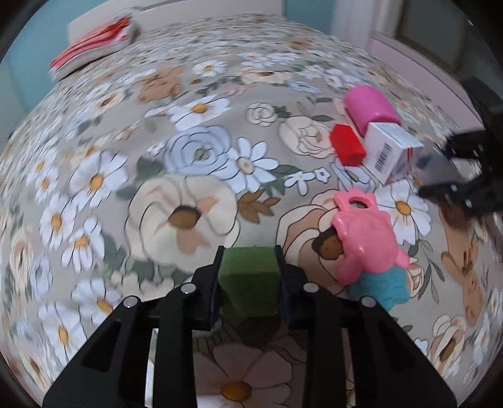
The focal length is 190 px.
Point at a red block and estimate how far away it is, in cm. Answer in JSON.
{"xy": [347, 144], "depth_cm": 15.3}
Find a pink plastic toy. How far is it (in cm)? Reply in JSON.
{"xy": [366, 240], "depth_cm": 11.3}
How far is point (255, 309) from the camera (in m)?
0.09
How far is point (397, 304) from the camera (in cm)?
9.9
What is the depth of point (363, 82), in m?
0.29
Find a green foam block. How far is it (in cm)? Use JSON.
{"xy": [250, 284], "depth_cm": 8.5}
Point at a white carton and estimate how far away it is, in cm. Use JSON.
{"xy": [388, 149], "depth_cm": 13.3}
